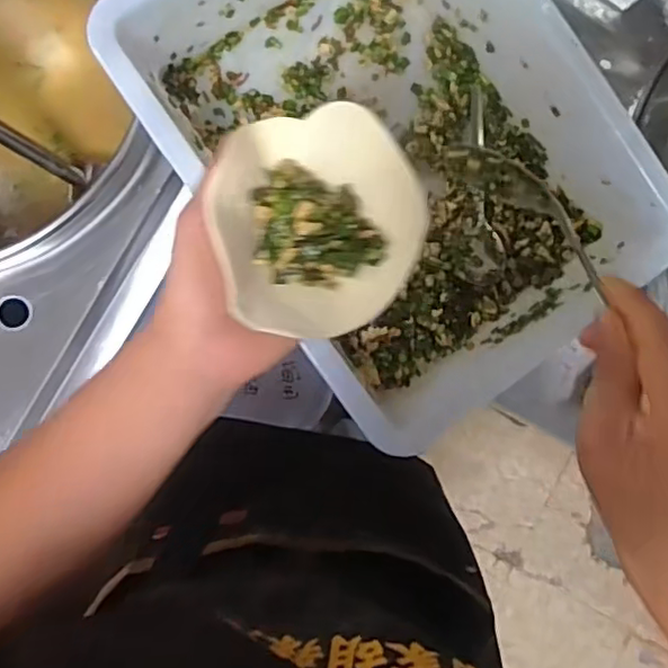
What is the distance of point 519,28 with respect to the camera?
1.534 ft

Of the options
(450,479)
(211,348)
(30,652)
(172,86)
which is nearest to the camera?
(30,652)

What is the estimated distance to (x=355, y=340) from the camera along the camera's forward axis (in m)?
0.498

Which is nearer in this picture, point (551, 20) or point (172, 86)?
point (551, 20)

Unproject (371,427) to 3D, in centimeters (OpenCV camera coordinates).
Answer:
(2.5, 5.9, 44.6)

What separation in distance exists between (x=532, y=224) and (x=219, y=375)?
0.320 meters

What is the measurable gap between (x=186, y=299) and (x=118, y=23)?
21.2 centimetres

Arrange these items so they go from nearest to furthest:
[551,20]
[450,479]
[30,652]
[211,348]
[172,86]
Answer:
[30,652], [211,348], [551,20], [172,86], [450,479]

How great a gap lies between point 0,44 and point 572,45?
65.8 cm

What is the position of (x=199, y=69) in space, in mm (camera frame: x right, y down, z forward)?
(-107, -215, 522)

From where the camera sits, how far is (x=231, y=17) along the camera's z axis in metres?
0.505

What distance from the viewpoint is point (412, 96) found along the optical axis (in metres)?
0.538

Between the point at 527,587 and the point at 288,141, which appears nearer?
the point at 288,141

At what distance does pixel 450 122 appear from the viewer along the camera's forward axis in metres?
0.537

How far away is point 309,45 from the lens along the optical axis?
20.89 inches

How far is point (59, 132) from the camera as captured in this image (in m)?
0.768

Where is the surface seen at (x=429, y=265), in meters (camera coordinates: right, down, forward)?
(0.077, -0.057, 0.528)

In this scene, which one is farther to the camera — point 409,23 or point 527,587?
point 527,587

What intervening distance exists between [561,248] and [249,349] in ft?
1.006

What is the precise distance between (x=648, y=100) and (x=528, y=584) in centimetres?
109.3

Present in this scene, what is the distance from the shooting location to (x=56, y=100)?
76.1cm

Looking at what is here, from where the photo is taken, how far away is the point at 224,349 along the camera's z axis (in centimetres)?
34.6

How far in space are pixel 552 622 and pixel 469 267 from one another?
1.121m
